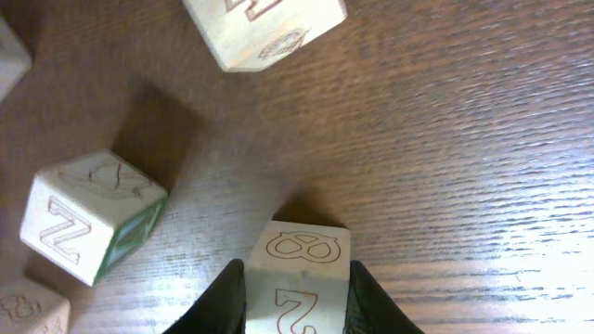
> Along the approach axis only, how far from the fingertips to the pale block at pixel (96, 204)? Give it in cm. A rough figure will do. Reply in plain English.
Around 1 cm to go.
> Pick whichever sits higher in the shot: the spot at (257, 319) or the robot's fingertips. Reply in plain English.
In the shot, the robot's fingertips appear higher than the spot at (257, 319).
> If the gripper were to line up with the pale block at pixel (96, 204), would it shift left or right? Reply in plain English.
left
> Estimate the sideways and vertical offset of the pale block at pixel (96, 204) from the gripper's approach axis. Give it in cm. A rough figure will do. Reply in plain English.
Shift 6 cm left and 2 cm up.
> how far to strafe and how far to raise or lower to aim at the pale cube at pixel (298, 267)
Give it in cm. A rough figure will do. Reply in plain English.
Just 0 cm right and 1 cm up.
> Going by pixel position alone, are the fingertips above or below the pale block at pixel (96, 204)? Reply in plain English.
The fingertips appear below the pale block at pixel (96, 204) in the photo.
